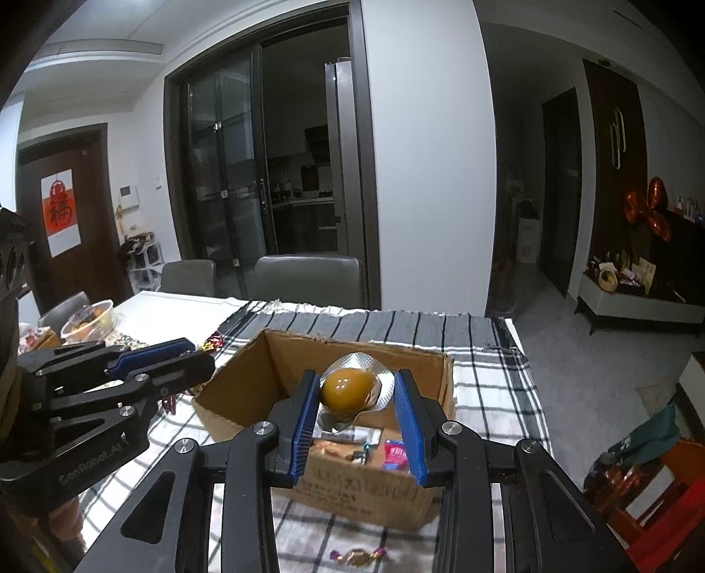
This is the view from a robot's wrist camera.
**Question:** the depth at the jelly cup near (350, 390), in m? Return JSON.
**Answer:** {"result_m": 0.113}

**Question:** the depth at the spot at (432, 428), in m? Return JSON.
**Answer:** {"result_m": 0.079}

**Question:** the depth at the spot at (500, 513), in m? Return JSON.
**Answer:** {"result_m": 0.211}

**Question:** the depth at the spot at (505, 476), in m? Return JSON.
**Answer:** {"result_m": 0.062}

**Question:** the depth at the spot at (361, 466), in m? Return JSON.
**Answer:** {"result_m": 0.161}

**Question:** the depth at the spot at (485, 354), in m? Return JSON.
**Answer:** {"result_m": 0.486}

**Question:** If you measured straight from the jelly cup near (350, 390) to the spot at (439, 184) with a ruler, what would you get, in m? Return JSON.
**Answer:** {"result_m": 1.277}

